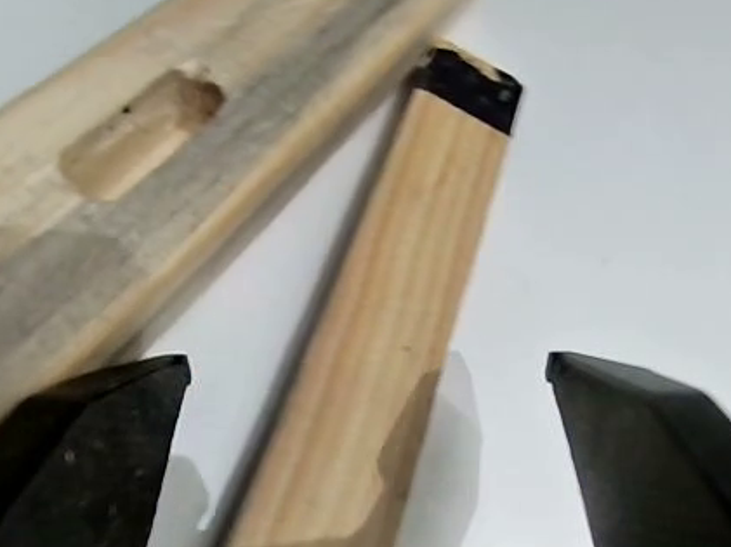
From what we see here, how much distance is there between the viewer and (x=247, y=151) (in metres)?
0.112

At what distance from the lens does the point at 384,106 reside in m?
0.155

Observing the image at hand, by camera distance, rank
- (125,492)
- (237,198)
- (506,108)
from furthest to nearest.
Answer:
(506,108), (237,198), (125,492)

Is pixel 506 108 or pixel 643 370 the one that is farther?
pixel 506 108

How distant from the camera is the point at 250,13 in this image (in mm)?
130

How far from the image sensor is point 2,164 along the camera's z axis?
9.8cm

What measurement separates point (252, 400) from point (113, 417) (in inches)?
1.58

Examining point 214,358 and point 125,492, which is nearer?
point 125,492

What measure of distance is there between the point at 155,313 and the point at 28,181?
3.1 centimetres

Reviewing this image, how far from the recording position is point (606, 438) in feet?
0.247

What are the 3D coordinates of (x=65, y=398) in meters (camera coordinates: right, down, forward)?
(-0.039, 0.017, 0.070)

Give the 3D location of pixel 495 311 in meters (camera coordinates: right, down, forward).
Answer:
(0.033, 0.010, 0.133)

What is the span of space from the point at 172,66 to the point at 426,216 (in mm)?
62

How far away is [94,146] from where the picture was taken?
10.4cm

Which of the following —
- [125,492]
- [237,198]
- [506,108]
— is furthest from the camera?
[506,108]

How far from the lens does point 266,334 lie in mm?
118

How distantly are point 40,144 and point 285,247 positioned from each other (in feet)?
0.166

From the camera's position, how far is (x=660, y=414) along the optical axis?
6.2cm

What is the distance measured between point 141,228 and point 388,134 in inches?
2.97

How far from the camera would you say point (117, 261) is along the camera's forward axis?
3.75 inches

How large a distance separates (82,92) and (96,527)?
0.267 ft

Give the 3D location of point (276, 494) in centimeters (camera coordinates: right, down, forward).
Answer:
(-1.6, 3.9, 9.1)

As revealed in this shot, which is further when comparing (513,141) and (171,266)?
(513,141)
